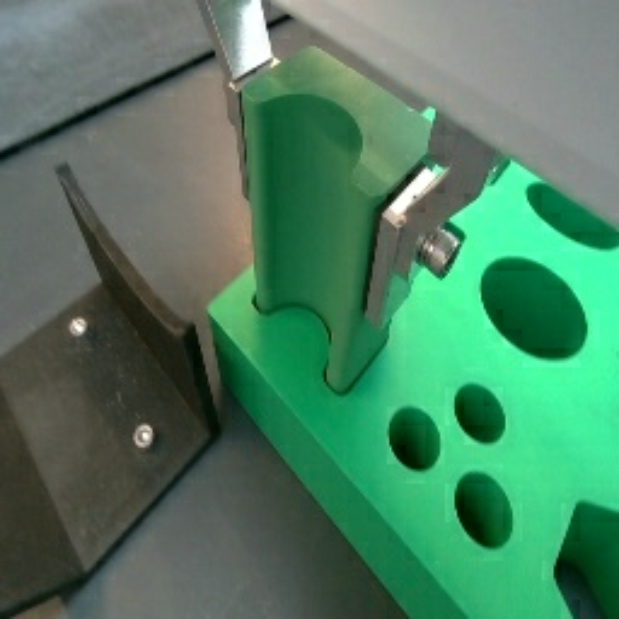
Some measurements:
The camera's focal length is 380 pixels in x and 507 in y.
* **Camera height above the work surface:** 0.195 metres.
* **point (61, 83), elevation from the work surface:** 0.022 metres.
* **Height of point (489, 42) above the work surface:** 0.168 metres.
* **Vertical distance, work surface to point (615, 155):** 0.162 metres.
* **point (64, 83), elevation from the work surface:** 0.022 metres.
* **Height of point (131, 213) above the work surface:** 0.000 metres.
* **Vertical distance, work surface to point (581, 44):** 0.171 metres.
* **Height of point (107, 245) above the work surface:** 0.058 metres.
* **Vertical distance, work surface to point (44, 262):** 0.000 metres.
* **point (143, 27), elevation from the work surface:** 0.032 metres.
